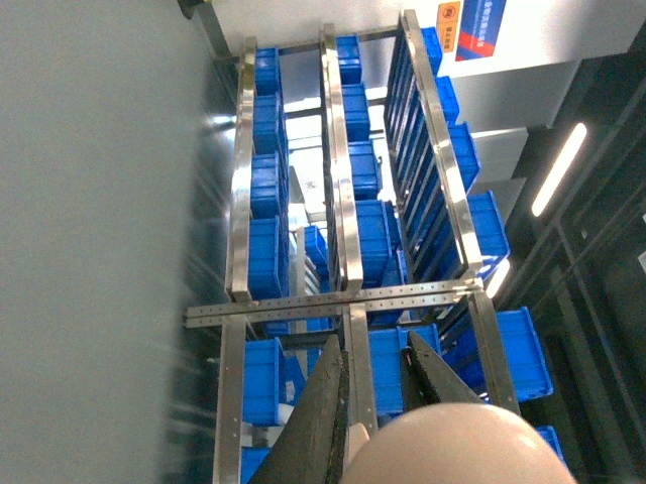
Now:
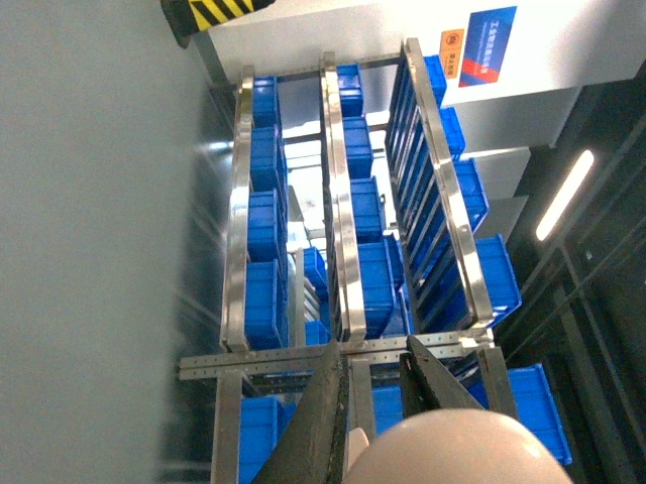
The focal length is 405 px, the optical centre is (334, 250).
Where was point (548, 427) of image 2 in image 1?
[531, 361]
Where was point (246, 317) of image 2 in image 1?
[250, 268]
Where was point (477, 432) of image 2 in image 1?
on the gripper
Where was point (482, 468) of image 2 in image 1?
on the gripper
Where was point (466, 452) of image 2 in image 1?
on the gripper
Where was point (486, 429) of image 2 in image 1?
on the gripper
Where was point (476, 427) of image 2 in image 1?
on the gripper
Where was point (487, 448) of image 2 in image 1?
on the gripper
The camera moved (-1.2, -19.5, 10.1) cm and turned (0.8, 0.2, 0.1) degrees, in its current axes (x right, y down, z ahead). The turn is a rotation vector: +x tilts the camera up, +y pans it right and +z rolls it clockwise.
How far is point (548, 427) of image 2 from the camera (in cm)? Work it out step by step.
Same point in image 1: (531, 361)
Lens distortion: small
Corrected for the turn = (531, 361) rotated by (-0.8, -0.2, -0.1) degrees = (530, 367)
Shift in y = 367 - 427 = -60 px
Pixels from centre = 367 - 250 = 117 px
Depth = (focal length · move down - pixels from centre · move ahead) / shift = (405 · (-19.5) - 117 · 10.1) / (-60) = (-7897.5 - 1181.7) / (-60) = -9079.2 / (-60) = 151.3 cm
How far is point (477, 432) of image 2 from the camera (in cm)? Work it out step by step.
Same point in image 1: it moves with the camera, so can't triangulate
Depth by eye ≈ 6.4 cm
